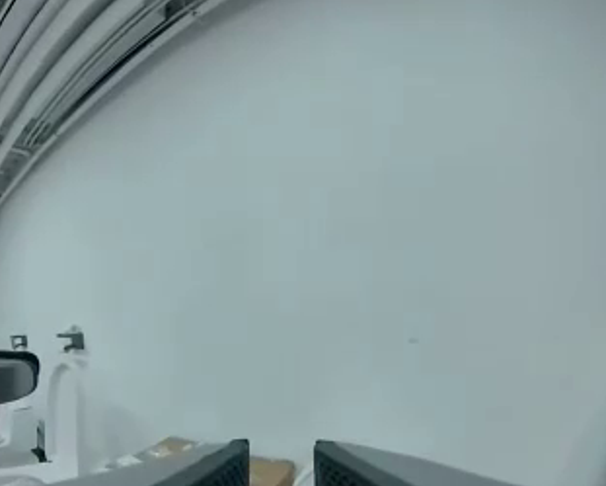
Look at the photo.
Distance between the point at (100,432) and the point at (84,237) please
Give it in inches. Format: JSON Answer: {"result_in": 43.0}
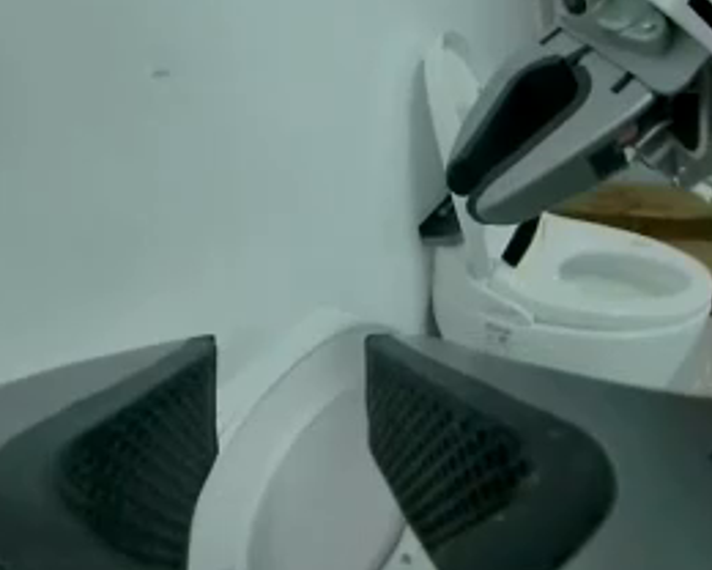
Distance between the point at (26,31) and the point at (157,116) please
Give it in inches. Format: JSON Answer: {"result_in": 6.3}
